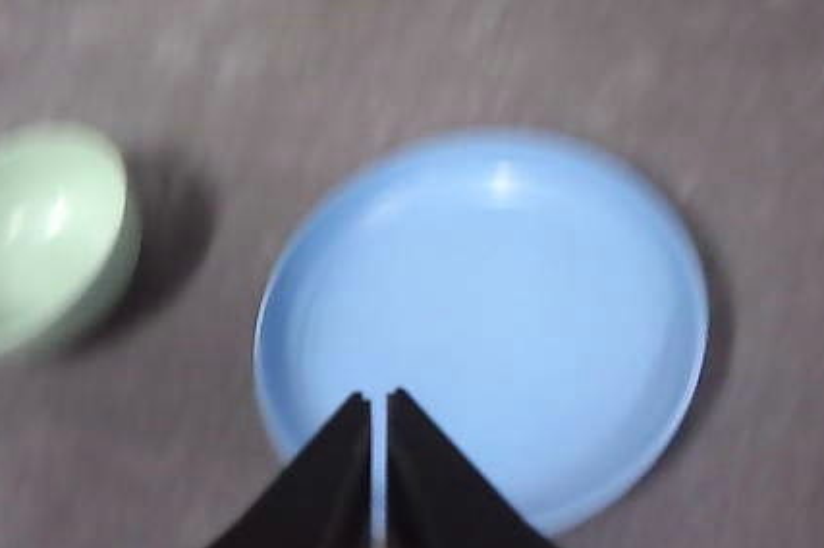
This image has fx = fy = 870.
how far forward must the claw go to be level with the green bowl at pixel 18,251
In centimeters, please. No need to be exact. Answer: About 36 centimetres
Does the blue plate at pixel 506,276 lie closer than 50 centimetres to the tips of the claw? Answer: Yes
What's the sideways correction so the jaws line up with the green bowl at pixel 18,251 in centimeters? No need to be exact. Answer: Left by 21 centimetres
